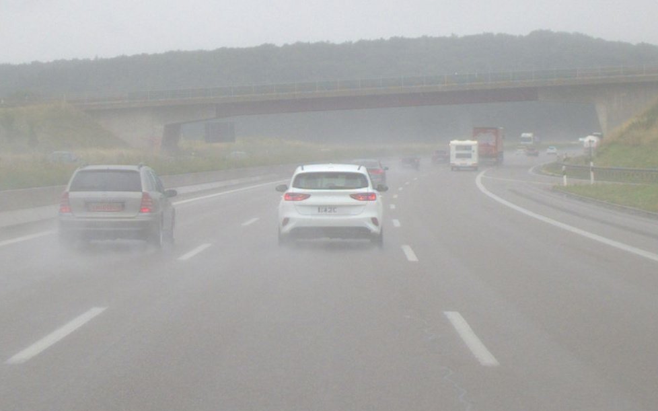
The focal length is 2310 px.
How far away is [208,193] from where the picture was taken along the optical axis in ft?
118

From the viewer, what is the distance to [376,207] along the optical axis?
37.4 m

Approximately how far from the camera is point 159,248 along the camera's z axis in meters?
35.9

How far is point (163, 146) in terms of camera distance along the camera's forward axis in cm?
3606

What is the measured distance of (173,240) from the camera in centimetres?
3612

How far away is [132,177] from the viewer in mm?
35903

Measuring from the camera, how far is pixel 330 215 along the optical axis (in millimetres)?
37426
